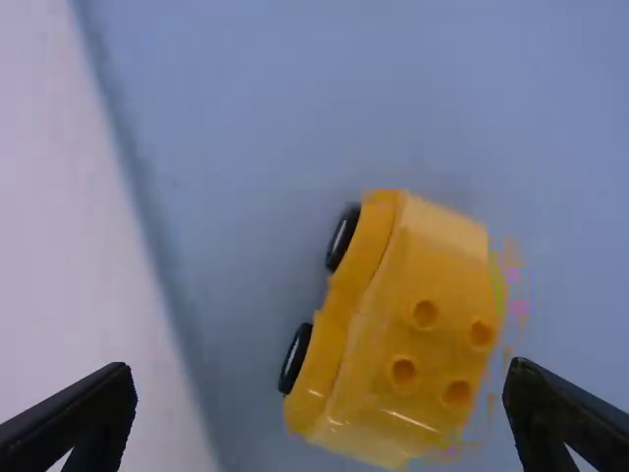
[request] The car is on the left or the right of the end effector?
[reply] Pretty sure it's right.
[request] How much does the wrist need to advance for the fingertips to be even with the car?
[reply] 0.6 centimetres.
